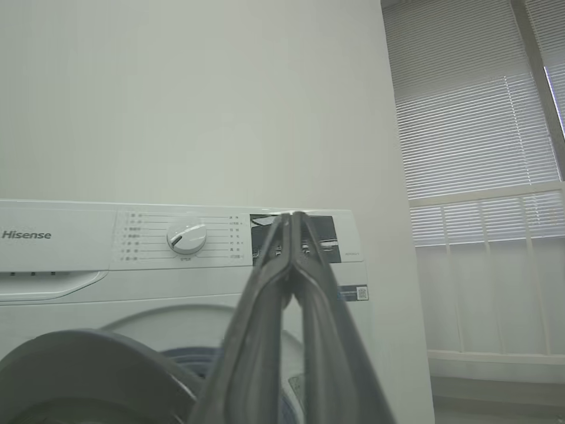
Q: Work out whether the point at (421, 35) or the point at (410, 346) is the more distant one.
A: the point at (421, 35)
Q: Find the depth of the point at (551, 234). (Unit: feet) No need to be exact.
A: 5 feet
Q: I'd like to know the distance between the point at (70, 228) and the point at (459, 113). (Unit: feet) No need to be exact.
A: 6 feet
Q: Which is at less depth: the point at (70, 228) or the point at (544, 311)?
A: the point at (70, 228)
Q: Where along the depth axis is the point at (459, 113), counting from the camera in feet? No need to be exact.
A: 5 feet
